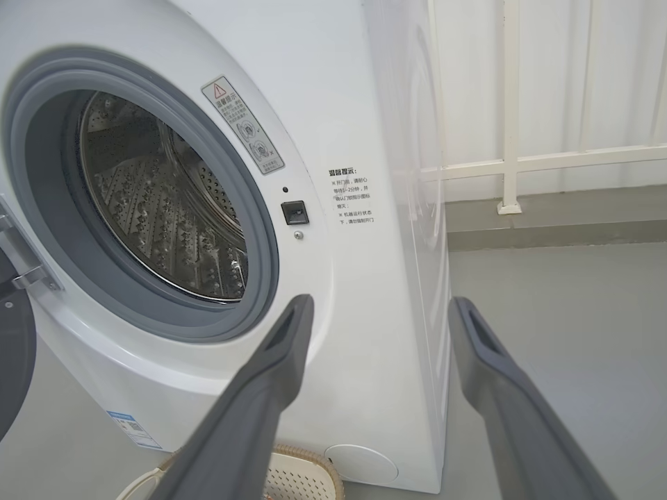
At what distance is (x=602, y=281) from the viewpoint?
28.88 inches

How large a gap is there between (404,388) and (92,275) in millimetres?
420

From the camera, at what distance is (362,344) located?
33.9 cm

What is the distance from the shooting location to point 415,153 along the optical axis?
0.32m

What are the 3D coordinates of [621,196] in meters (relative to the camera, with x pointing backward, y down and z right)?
(-0.902, -0.157, 0.846)

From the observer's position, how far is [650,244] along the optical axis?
0.79 m

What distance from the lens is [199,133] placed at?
0.30 m

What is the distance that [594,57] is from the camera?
0.76 metres

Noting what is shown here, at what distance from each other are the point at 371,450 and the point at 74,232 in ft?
1.57

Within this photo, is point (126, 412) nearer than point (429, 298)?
No

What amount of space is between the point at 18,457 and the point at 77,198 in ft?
2.23

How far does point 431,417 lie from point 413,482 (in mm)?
140

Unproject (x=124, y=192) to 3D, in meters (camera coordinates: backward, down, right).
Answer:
(-0.639, -0.101, -0.369)

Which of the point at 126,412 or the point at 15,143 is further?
the point at 126,412

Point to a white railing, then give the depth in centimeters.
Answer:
[622, 149], 80.9 centimeters

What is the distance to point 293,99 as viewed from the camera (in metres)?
0.24

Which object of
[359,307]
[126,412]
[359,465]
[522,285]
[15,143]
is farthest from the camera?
[522,285]

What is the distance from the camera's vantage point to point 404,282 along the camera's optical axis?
0.29 meters
